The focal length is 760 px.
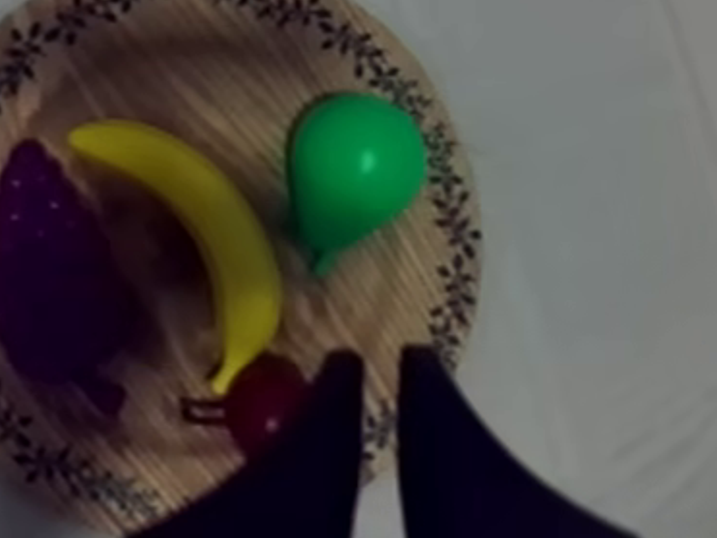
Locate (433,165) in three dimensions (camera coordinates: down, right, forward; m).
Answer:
(-0.056, 0.041, 0.402)

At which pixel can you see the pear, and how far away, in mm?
(356,167), 341 mm

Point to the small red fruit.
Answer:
(267, 399)

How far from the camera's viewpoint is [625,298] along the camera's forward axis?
460 mm

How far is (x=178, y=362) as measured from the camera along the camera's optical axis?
370mm

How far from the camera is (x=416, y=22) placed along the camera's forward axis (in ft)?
1.335

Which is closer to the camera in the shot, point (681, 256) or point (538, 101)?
point (538, 101)

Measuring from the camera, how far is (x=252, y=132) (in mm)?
380

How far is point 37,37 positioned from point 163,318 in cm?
15.4

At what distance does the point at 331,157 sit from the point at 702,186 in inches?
11.22

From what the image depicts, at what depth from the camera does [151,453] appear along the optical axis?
0.362 metres

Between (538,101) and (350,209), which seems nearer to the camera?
(350,209)

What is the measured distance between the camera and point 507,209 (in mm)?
429

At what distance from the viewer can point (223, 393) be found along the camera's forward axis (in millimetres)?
362

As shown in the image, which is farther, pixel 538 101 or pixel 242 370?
pixel 538 101

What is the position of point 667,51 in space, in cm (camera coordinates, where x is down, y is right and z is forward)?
(-14.8, 21.0, 46.7)

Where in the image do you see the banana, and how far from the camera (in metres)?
(213,239), 0.344 metres

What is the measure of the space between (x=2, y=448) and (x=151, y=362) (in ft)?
0.292

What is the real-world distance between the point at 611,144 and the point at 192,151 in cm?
26.3

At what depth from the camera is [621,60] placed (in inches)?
17.86
